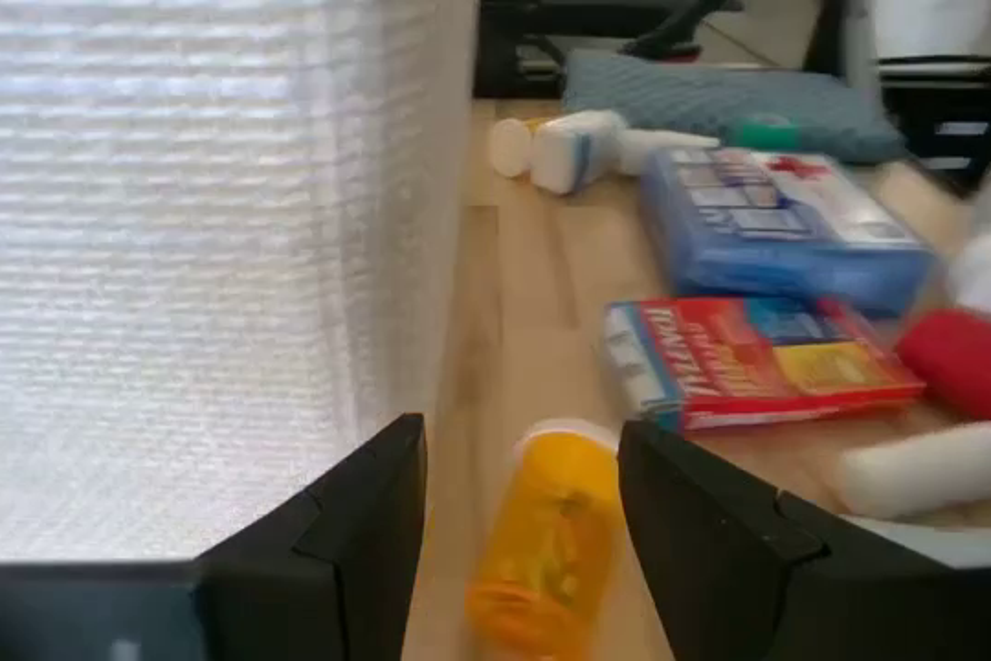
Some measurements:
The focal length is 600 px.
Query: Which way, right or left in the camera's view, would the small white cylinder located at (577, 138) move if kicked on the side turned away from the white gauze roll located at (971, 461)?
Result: right
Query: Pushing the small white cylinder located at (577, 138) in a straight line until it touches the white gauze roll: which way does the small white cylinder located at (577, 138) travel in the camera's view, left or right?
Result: right
